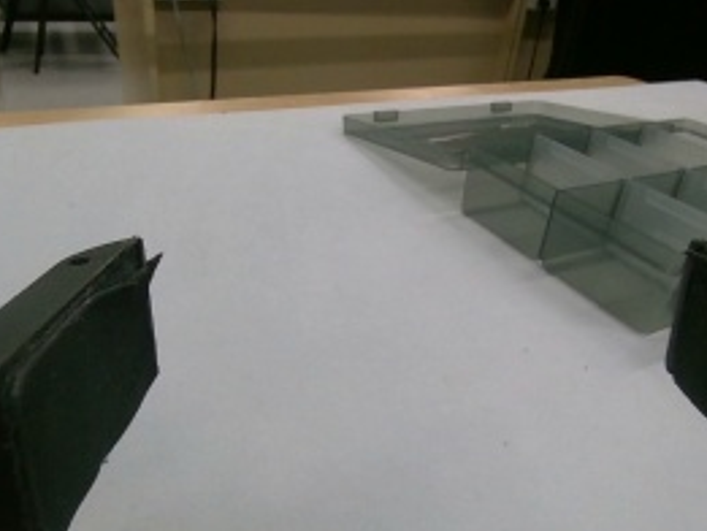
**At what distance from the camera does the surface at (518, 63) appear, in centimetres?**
202.2 centimetres

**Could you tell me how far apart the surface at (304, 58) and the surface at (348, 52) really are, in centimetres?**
14.1 centimetres

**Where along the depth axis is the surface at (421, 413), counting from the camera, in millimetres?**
203 millimetres

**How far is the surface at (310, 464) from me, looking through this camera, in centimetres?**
18.1 centimetres

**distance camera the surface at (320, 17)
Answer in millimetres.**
1645 millimetres

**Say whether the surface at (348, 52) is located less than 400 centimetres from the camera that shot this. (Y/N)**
Y

